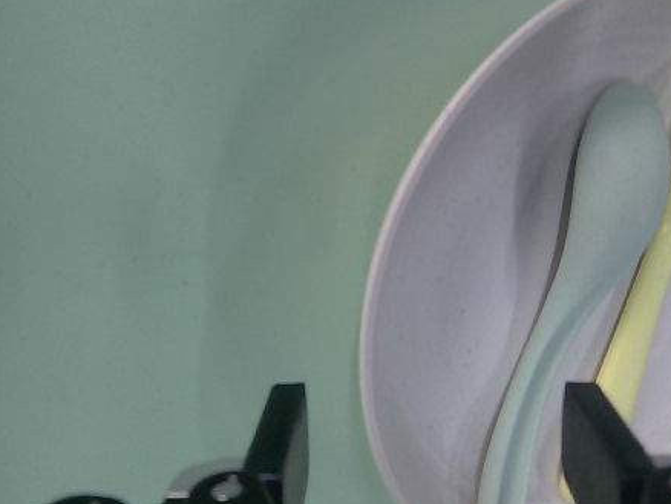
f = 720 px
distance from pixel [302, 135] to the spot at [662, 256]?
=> 12.5 centimeters
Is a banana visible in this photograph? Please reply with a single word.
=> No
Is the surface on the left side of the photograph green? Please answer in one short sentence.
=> Yes, the surface on the left side is green.
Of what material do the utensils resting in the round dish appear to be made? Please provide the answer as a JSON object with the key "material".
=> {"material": "plastic"}
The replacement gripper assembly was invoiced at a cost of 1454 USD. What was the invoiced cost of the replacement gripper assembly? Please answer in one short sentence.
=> The invoiced cost was 1454 USD.
